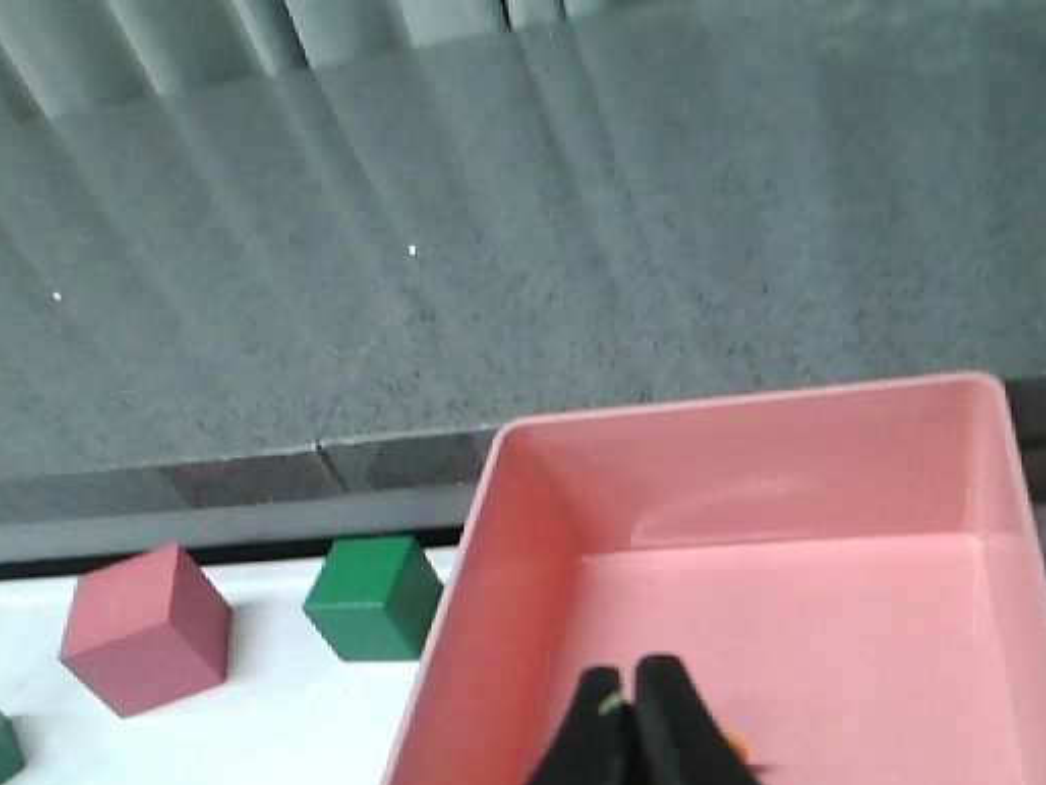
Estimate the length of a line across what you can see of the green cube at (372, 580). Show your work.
Actual size ≈ 6.5 cm
Endpoints: (372, 537), (372, 659)
Size in pixels = 659 - 537 = 122 px
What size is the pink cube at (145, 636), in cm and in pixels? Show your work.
Actual size ≈ 8.1 cm
Endpoints: (119, 561), (168, 699)
Size in pixels = sqrt((168 - 119)^2 + (699 - 561)^2) = 146 px
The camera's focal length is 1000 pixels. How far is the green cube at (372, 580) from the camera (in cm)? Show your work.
Distance from the camera = focal length * actual size / size in pixels = 1000 * 6.5 / 122 = 53.3 cm
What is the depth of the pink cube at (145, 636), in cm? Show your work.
Distance from the camera = focal length * actual size / size in pixels = 1000 * 8.1 / 146 = 55.5 cm
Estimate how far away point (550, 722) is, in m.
0.481
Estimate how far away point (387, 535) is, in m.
0.598
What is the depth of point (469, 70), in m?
0.938
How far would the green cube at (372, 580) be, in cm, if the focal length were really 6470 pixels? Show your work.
Distance from the camera = focal length * actual size / size in pixels = 6470 * 6.5 / 122 = 344.7 cm
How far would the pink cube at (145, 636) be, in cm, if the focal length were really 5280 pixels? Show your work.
Distance from the camera = focal length * actual size / size in pixels = 5280 * 8.1 / 146 = 292.9 cm
